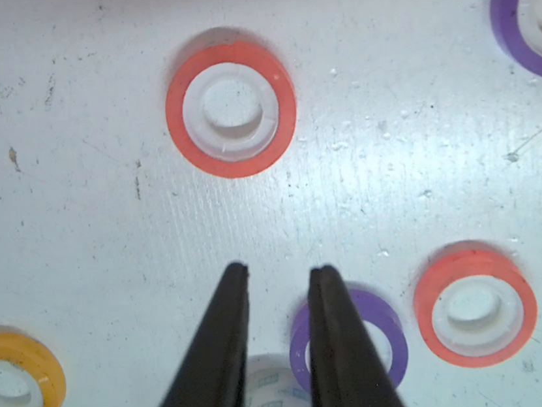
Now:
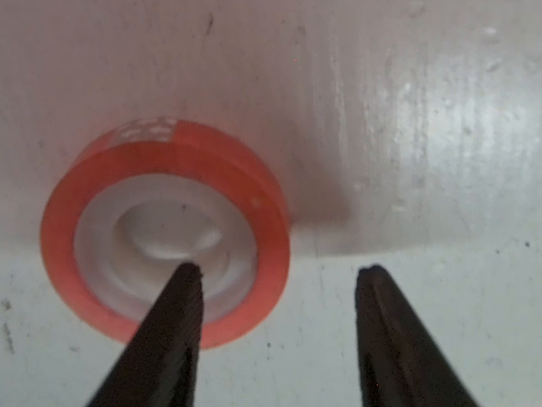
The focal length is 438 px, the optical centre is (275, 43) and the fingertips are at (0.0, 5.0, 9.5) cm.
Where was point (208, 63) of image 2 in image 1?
[250, 6]
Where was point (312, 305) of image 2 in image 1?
[312, 155]
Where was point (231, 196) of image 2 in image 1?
[264, 74]
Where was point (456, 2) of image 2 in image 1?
out of view
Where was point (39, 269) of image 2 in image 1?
[158, 137]
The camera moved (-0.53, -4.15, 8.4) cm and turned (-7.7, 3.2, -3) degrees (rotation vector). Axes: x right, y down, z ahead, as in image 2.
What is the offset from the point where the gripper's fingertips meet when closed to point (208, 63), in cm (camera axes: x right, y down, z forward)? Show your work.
Match in image 1: (250, 6)
Lens distortion: small
Without the rotation = (250, 6) rotated by (7.7, -3.2, 3) degrees = (228, -57)
Parallax in y = -57 - 63 = -120 px
Pixels from centre = -57 - 43 = -100 px
Depth = (focal length × move down - pixels from centre × move ahead) / parallax = (438 × (-4.15) - (-100) × 8.4) / (-120) = (-1817.7 - (-840)) / (-120) = -977.7 / (-120) = 8.1 cm
Right of the camera = (x - centre x) × depth / focal length = (208 - 275) × 8.1 / 438 = -1.2 cm
Down from the camera = (y - centre y) × depth / focal length = (63 - 43) × 8.1 / 438 = 0.4 cm
From the fingertips = (right, down, depth) - fingertips = (-1.2, 0.4, 8.1) - (0.0, 5.0, 9.5) = (-1.2, -4.6, -1.4) cm
Between the fingers? no
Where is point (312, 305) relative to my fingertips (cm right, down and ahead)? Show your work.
Match in image 1: (312, 155)
Lens distortion: small
Without the rotation = (312, 155) rotated by (7.7, -3.2, 3) degrees = (283, 95)
Parallax in y = 95 - 305 = -210 px
Pixels from centre = 95 - 43 = 52 px
Depth = (focal length × move down - pixels from centre × move ahead) / parallax = (438 × (-4.15) - 52 × 8.4) / (-210) = (-1817.7 - 436.8) / (-210) = -2254.5 / (-210) = 10.7 cm
Right of the camera ≈ 0.9 cm
Down from the camera ≈ 5.9 cm
From the fingertips = (right, down, depth) - fingertips = (0.9, 5.9, 10.7) - (0.0, 5.0, 9.5) = (0.9, 0.9, 1.2) cm
Between the fingers? maybe
